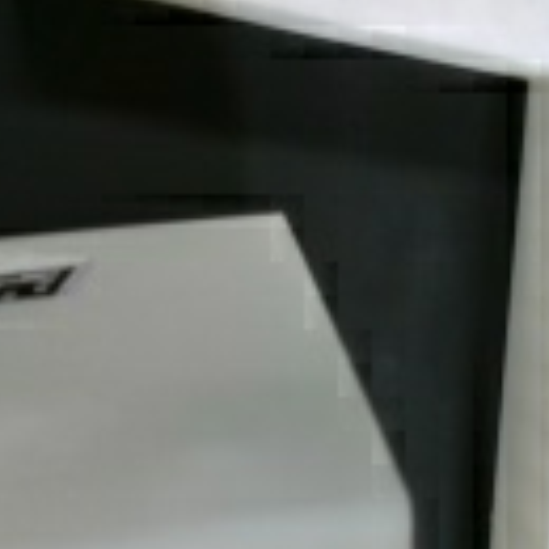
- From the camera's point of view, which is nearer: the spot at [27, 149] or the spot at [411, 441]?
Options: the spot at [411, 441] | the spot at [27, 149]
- the spot at [27, 149]
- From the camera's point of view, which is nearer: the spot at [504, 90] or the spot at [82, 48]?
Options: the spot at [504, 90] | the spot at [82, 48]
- the spot at [82, 48]
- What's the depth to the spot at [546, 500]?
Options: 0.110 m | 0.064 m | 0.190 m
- 0.190 m
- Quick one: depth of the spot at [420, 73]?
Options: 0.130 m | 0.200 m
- 0.200 m
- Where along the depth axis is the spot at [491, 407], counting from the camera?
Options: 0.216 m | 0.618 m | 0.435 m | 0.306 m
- 0.216 m
